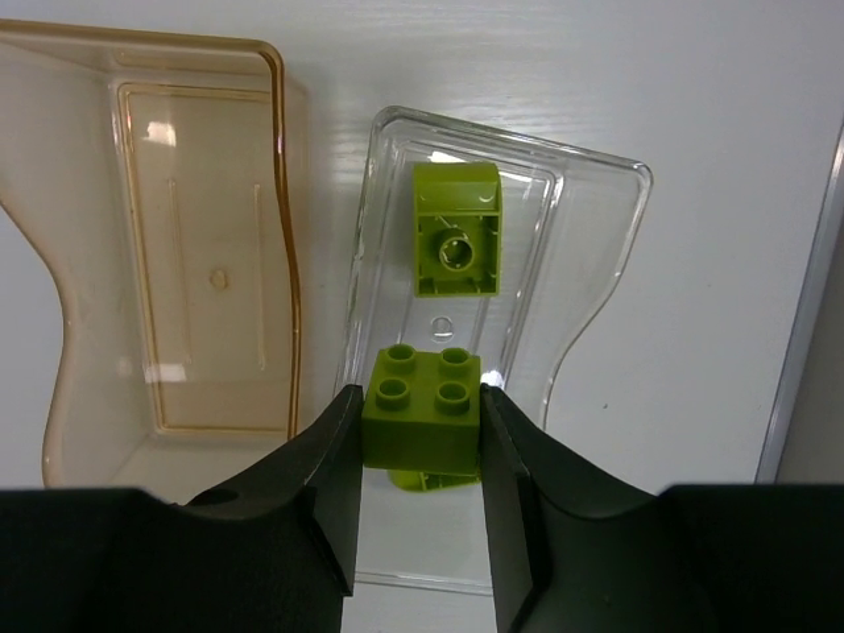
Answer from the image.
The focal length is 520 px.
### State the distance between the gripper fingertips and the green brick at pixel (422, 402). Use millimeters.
roughly 7 mm

